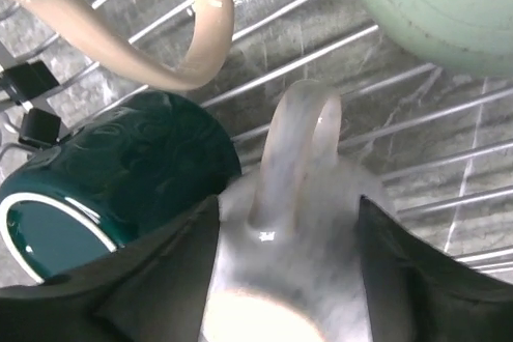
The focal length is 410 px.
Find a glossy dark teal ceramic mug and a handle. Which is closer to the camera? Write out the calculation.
Glossy dark teal ceramic mug: pixel (153, 154), depth ~ 18.2 cm
Handle: pixel (306, 124), depth ~ 13.9 cm
Depths: 13.9 < 18.2
Closer to the camera: handle
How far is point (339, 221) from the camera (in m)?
0.146
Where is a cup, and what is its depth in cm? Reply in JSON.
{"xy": [287, 321], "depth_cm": 13.8}
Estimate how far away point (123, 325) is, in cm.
7.3
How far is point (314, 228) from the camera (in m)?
0.142
